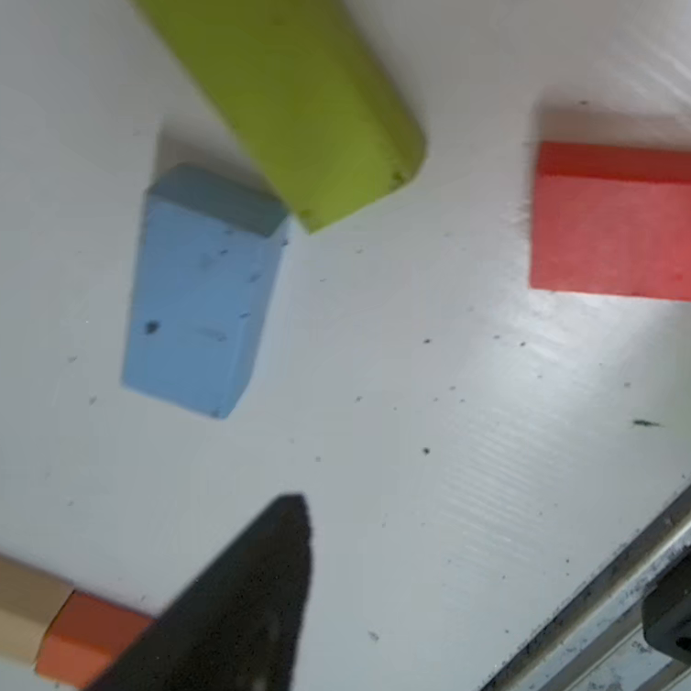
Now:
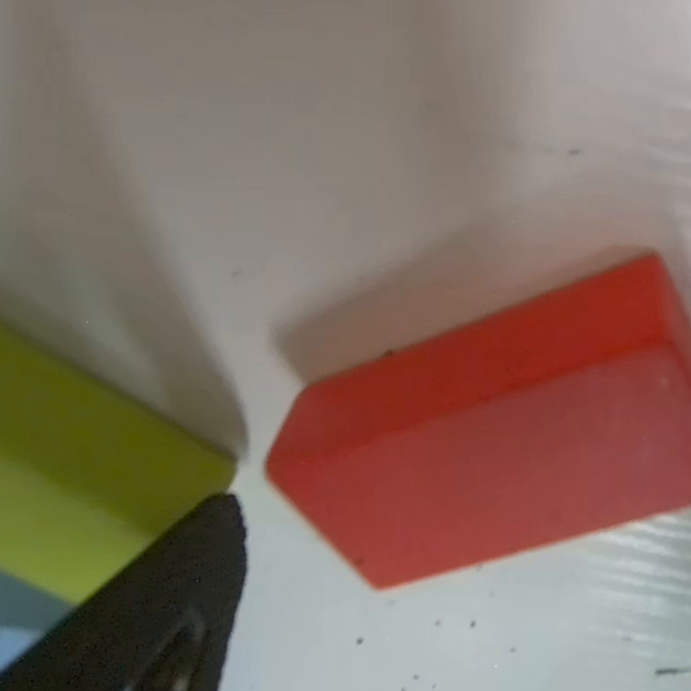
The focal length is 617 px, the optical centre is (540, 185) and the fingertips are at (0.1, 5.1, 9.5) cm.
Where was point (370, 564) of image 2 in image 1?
[539, 266]
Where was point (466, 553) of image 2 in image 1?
[603, 284]
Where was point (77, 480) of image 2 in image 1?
[367, 111]
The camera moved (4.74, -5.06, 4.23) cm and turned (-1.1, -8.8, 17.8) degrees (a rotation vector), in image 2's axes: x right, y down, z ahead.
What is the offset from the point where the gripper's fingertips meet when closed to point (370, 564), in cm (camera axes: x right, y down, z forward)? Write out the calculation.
Same point in image 1: (539, 266)
Lens distortion: small
With the camera's turn undone = (539, 266) rotated by (1.1, 8.8, -17.8) degrees = (656, 237)
Disparity in y = 237 - 564 = -327 px
Pixels from centre = 237 - 185 = 52 px
Depth = (focal length · move down - pixels from centre · move ahead) / disparity = (617 · (-5.06) - 52 · 4.23) / (-327) = (-3122.02 - 219.96) / (-327) = -3341.98 / (-327) = 10.2 cm
Right of the camera ≈ -2.8 cm
Down from the camera ≈ 5.9 cm
Offset = (right, down, depth) - fingertips = (-2.8, 5.9, 10.2) - (0.1, 5.1, 9.5) = (-2.9, 0.8, 0.7) cm
Between the fingers? maybe
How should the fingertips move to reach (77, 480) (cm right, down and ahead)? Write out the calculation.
Same point in image 1: (367, 111)
Lens distortion: small
With the camera's turn undone = (367, 111) rotated by (1.1, 8.8, -17.8) degrees = (449, 142)
Disparity in x = 449 - 77 = 372 px
Pixels from centre = 449 - 540 = -91 px
Depth = (focal length · move right - pixels from centre · move ahead) / disparity = (617 · 4.74 - (-91) · 4.23) / 372 = (2924.58 - (-384.93)) / 372 = 3309.51 / 372 = 8.9 cm
Right of the camera ≈ -6.7 cm
Down from the camera ≈ 4.0 cm
Offset = (right, down, depth) - fingertips = (-6.7, 4.0, 8.9) - (0.1, 5.1, 9.5) = (-6.8, -1.1, -0.6) cm
Between the fingers? no
